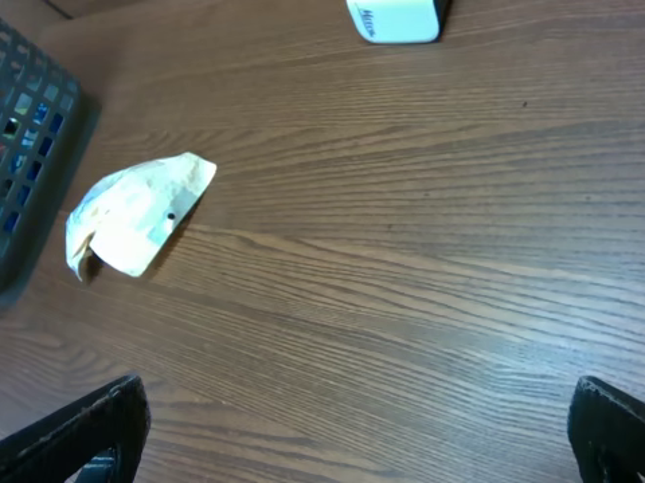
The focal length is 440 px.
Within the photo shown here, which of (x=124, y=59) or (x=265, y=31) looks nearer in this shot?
(x=265, y=31)

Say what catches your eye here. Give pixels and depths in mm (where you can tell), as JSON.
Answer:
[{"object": "cream packet", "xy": [139, 213], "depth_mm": 493}, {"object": "white scanner", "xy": [398, 20]}]

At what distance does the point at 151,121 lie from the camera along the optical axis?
62.1 cm

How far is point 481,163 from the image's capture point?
352 mm

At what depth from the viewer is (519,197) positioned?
1.073 feet

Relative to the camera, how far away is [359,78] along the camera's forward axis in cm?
45.0

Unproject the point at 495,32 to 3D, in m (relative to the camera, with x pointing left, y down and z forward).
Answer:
(-0.159, -0.192, 0.386)

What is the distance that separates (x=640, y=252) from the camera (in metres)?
0.27

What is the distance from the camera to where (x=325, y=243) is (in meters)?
0.41

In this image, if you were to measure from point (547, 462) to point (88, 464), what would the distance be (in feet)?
0.92

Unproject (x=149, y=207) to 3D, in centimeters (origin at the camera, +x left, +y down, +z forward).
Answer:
(18.8, -3.8, 49.3)

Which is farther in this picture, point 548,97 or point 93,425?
point 548,97

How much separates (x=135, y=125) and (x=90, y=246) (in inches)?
8.13

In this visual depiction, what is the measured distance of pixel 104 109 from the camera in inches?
27.43

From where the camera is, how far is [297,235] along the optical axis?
425 millimetres

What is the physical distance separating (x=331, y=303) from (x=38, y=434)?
0.32 meters

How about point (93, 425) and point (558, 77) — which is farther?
point (558, 77)

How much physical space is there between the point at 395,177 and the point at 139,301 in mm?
324
